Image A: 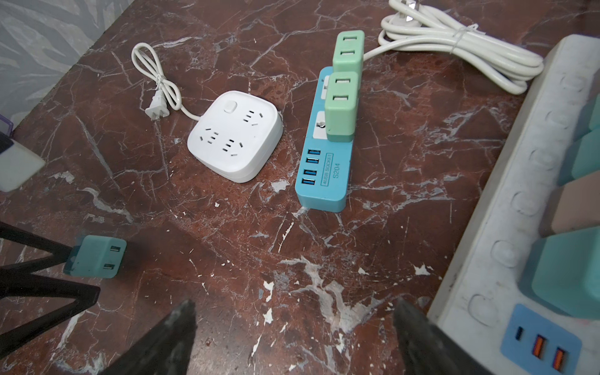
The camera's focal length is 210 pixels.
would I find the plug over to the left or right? left
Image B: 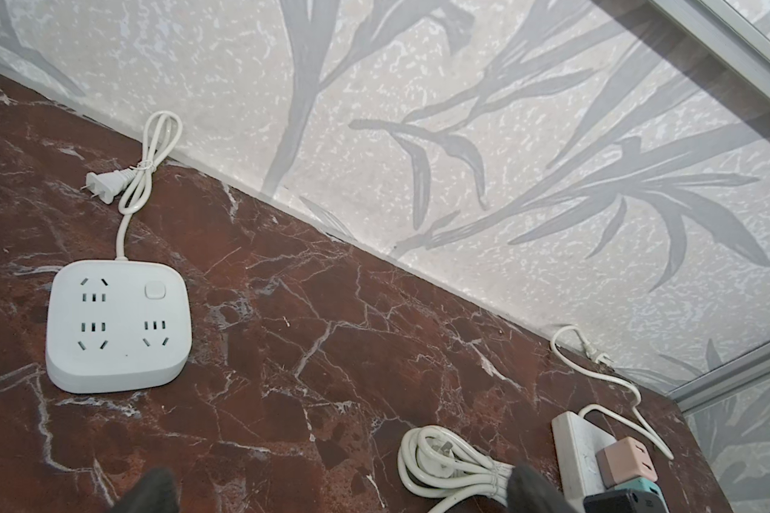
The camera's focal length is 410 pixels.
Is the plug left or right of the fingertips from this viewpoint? left
